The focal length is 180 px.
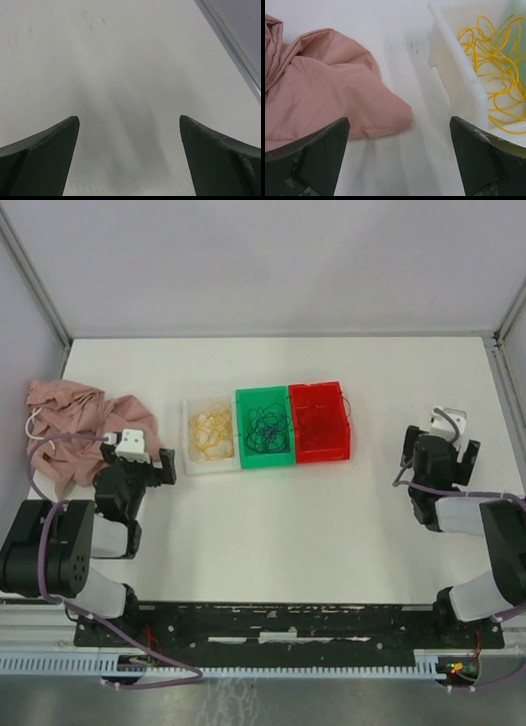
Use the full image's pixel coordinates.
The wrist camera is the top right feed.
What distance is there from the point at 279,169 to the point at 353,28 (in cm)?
29.5

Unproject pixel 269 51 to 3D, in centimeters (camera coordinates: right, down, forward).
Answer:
(-15.8, -5.7, 22.4)

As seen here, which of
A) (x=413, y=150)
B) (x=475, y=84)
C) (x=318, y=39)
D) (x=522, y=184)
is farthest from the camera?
(x=318, y=39)

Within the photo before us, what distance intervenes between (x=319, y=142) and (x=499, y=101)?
0.217 metres

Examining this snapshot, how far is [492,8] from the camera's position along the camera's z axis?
8.78 inches

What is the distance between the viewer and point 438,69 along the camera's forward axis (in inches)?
9.70

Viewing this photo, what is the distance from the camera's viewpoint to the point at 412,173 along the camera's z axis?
7.28 inches

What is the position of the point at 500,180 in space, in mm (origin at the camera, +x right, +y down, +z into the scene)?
(45, 35, 73)

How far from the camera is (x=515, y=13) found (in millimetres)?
213

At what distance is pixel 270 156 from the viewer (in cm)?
7.4

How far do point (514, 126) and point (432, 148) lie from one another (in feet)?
0.276

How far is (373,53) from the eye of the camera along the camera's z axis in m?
0.281

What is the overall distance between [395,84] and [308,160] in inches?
6.84

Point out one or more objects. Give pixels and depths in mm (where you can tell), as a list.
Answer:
- yellow cables (508, 73)
- pink cloth (307, 90): 202 mm
- white bin (459, 75): 167 mm

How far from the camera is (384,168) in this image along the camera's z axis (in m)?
0.190

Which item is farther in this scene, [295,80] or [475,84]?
[295,80]

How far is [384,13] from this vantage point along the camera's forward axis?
0.334m

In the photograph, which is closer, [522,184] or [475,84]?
[522,184]
